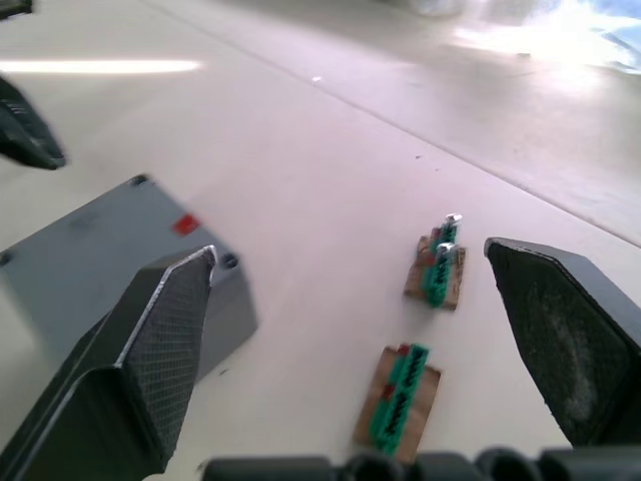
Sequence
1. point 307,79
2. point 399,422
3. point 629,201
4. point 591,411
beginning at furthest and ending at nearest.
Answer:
point 307,79 > point 629,201 > point 399,422 > point 591,411

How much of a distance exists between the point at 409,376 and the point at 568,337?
0.334ft

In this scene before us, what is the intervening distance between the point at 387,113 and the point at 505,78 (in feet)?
0.38

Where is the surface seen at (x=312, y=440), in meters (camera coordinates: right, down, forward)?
(-0.003, 0.082, 0.158)

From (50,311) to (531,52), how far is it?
41.0cm

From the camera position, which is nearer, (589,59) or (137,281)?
(137,281)

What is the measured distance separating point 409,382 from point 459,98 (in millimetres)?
239

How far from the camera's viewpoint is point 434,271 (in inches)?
7.82

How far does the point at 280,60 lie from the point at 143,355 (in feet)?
1.10

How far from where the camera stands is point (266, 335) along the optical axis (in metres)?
0.19

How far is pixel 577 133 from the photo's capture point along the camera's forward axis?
0.28m

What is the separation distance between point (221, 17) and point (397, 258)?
1.123 ft

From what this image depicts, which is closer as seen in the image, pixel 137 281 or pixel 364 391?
pixel 137 281

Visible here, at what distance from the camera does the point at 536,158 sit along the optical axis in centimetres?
26.4

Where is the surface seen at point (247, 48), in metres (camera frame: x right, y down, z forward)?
(-0.067, -0.177, 0.364)

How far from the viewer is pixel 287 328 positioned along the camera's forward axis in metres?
0.19

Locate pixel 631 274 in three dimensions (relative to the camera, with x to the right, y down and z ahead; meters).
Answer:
(0.164, 0.019, 0.202)

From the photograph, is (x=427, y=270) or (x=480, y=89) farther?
(x=480, y=89)

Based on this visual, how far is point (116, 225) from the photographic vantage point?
0.17 meters

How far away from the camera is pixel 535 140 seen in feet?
0.91

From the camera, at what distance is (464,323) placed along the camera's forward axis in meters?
0.19

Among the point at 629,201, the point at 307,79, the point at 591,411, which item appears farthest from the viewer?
the point at 307,79

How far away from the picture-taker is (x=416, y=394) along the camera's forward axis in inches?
6.30
